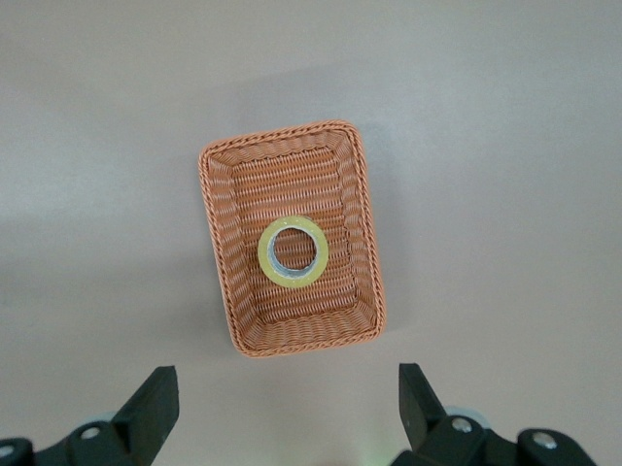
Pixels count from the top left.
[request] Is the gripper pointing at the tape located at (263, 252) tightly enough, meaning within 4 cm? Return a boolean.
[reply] False
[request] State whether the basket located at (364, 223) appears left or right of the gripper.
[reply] Right
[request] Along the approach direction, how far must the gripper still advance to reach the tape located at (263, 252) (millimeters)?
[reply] Approximately 419 mm
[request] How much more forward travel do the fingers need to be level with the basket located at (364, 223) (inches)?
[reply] Approximately 16.0 in
